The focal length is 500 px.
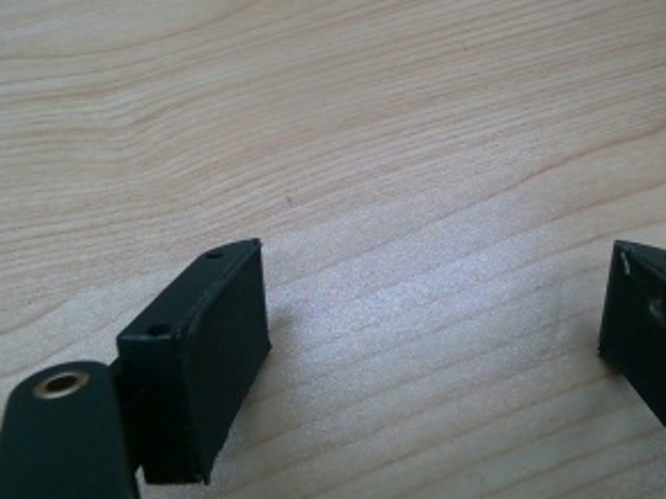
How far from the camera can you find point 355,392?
0.10 meters

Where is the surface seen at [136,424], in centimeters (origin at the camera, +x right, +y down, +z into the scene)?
(-2.6, 2.3, 6.9)

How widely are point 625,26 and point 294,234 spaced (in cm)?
12.3

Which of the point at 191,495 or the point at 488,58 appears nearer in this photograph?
the point at 191,495

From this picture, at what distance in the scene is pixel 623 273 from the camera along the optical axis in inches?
3.14

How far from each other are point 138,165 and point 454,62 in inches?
3.64

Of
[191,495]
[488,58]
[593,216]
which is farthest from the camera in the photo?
[488,58]

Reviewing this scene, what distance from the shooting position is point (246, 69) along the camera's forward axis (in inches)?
5.82

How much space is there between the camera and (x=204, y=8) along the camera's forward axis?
0.16 meters

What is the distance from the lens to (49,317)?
4.56 inches

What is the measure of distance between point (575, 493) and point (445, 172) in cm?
7.6

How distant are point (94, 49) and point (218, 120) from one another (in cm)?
5.1

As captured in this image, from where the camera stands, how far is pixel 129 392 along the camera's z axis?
6.7 centimetres

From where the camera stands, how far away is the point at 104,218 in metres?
0.13

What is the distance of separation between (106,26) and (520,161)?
5.24 inches

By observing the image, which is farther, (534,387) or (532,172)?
(532,172)

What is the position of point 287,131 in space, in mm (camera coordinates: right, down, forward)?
(-12, -32, 135)

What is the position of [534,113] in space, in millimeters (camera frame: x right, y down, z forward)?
(56, -38, 132)

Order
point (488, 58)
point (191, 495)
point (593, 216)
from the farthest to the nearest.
point (488, 58) > point (593, 216) > point (191, 495)

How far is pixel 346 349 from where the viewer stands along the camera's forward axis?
0.347ft

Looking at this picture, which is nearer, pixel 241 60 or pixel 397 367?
pixel 397 367

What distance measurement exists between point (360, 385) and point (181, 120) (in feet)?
0.29

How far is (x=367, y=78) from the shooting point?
14.2 centimetres
